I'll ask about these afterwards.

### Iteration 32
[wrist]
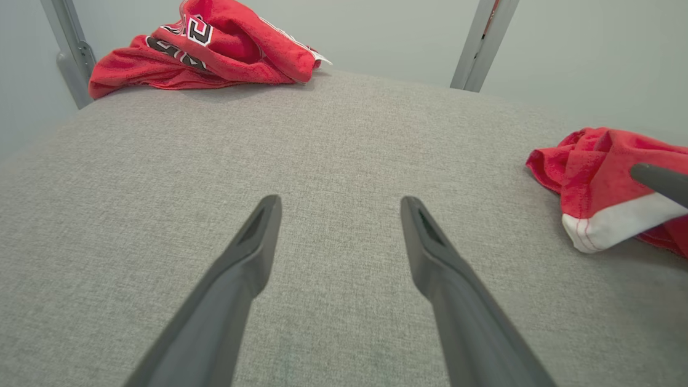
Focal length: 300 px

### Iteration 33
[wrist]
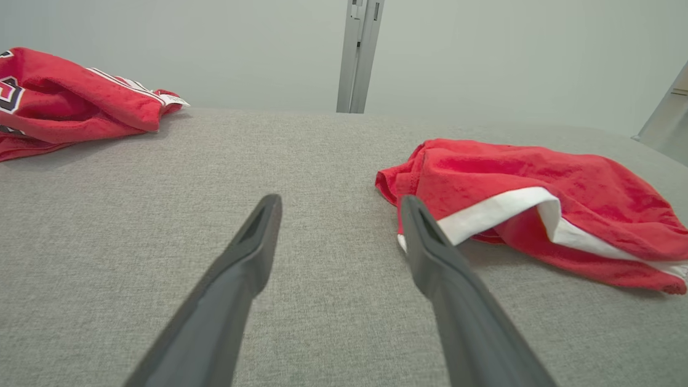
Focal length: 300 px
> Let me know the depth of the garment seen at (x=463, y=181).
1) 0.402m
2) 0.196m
2
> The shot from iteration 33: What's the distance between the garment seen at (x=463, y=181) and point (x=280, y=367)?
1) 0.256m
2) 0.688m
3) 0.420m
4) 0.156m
4
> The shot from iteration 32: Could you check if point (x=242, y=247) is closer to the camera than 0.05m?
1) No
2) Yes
1
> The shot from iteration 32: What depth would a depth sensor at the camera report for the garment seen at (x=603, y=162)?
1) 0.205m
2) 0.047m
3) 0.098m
1
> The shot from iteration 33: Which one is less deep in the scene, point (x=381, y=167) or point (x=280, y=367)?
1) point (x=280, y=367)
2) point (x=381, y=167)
1
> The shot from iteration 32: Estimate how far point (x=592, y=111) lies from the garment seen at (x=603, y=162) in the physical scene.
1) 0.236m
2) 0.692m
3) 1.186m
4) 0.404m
2
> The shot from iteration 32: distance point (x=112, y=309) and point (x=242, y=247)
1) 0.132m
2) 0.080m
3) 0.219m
1
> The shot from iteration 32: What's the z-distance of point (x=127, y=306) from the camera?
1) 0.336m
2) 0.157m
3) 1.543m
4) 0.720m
2
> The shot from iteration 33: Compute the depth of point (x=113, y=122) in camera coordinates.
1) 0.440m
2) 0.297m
2
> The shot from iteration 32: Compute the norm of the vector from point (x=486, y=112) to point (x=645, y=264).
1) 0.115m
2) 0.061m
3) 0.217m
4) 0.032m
3
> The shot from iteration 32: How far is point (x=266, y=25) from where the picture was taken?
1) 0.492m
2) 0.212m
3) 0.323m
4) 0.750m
3
